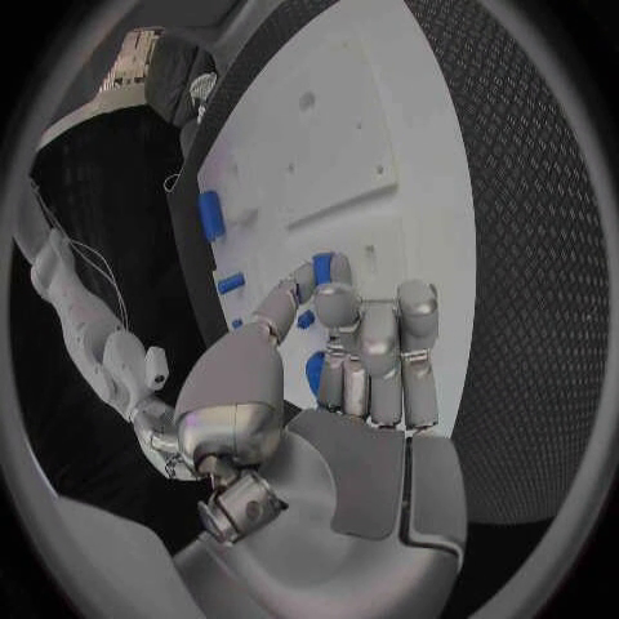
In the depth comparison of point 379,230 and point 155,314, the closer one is point 379,230.
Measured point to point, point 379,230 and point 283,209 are 9.7 centimetres apart.
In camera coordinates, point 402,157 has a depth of 9.5 centimetres.
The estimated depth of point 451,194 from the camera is 8.4 centimetres.
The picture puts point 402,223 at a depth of 11.1 centimetres.
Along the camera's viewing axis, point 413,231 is 10.8 centimetres out.
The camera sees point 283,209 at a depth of 16.4 centimetres.
